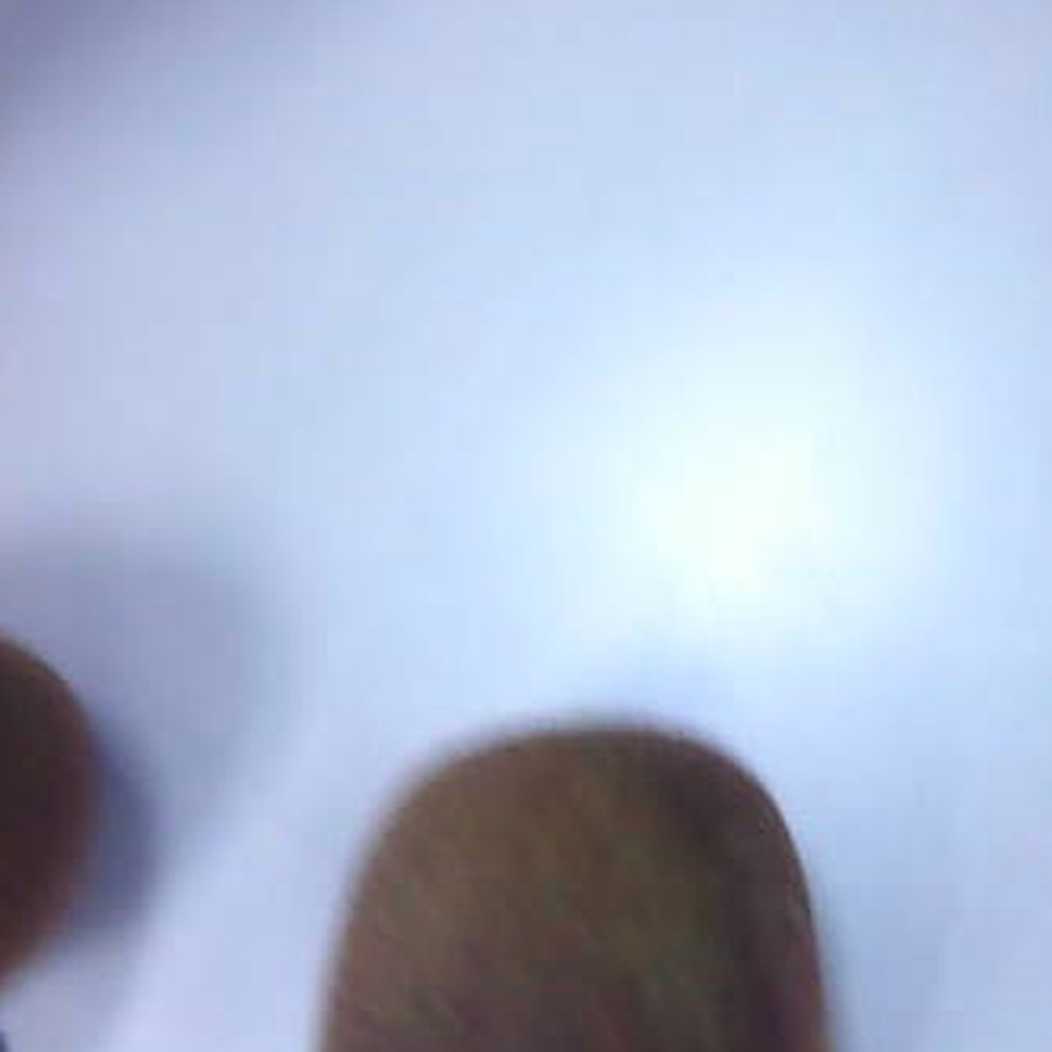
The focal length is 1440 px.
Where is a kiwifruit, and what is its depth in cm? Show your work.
Location: (573, 1040)
Edge pixels: (335, 982), (818, 982)
Size in pixels = 818 - 335 = 483 px
True size ~ 5.4 cm
Depth = focal length * true size / size in pixels = 1440 * 5.4 / 483 = 16.1 cm
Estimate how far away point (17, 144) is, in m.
0.265
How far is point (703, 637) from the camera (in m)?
0.215
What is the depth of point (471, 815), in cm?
16.4
